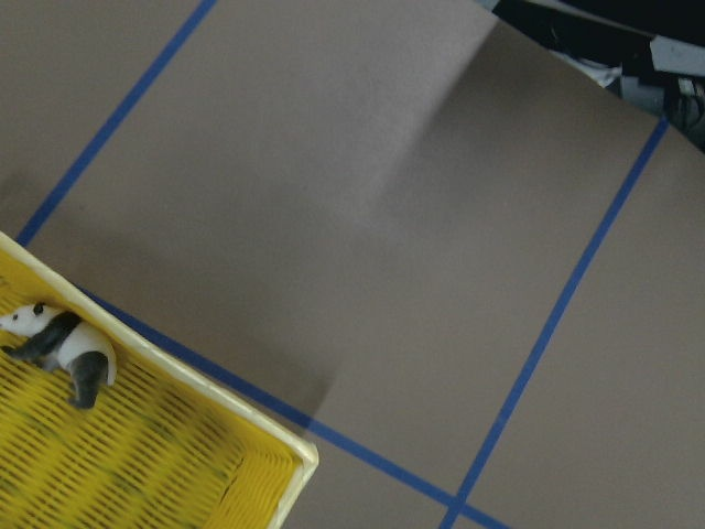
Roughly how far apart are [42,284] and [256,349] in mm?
156

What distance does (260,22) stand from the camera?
0.43 metres

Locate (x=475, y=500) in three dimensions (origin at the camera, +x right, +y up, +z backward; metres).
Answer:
(0.102, -0.198, -0.422)

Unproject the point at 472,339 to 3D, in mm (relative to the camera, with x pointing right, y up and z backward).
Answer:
(102, -66, -435)

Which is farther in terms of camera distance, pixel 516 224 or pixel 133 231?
pixel 516 224

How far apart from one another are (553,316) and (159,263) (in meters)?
0.34

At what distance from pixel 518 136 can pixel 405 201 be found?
4.88 inches

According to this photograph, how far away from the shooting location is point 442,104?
45.3cm

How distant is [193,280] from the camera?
0.40m

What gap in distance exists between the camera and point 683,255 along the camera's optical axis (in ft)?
1.56

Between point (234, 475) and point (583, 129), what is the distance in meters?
0.42

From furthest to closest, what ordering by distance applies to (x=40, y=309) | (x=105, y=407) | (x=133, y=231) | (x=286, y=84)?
(x=286, y=84), (x=133, y=231), (x=105, y=407), (x=40, y=309)

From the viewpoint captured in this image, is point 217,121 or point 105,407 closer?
point 105,407

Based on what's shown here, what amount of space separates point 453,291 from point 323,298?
112mm

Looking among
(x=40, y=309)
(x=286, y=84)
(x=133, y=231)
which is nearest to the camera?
(x=40, y=309)

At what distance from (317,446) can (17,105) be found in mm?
356

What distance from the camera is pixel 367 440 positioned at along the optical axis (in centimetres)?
41.2

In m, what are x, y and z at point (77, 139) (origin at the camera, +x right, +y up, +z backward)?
(-0.216, 0.097, -0.398)

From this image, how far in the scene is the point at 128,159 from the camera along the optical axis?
0.40m

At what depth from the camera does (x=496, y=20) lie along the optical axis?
0.47m

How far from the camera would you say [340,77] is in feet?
1.44

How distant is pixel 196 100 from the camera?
16.42 inches

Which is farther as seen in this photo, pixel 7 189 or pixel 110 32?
pixel 110 32
